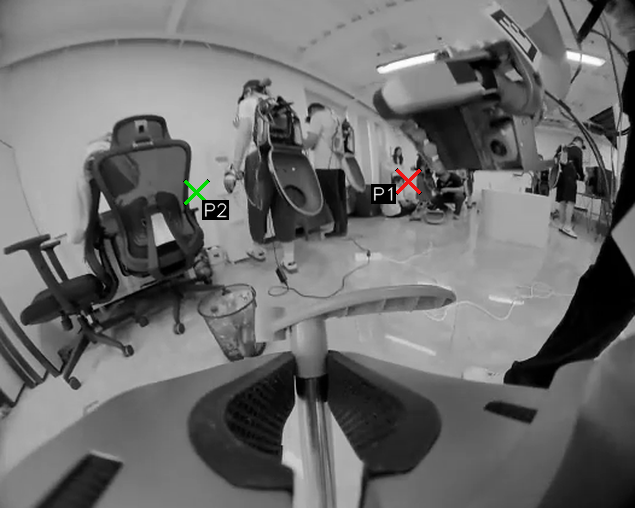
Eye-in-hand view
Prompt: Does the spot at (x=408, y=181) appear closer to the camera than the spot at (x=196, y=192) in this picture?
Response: nope

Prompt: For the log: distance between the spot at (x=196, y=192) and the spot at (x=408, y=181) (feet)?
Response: Taking depth into account, the spot at (x=196, y=192) and the spot at (x=408, y=181) are 15.2 ft apart.

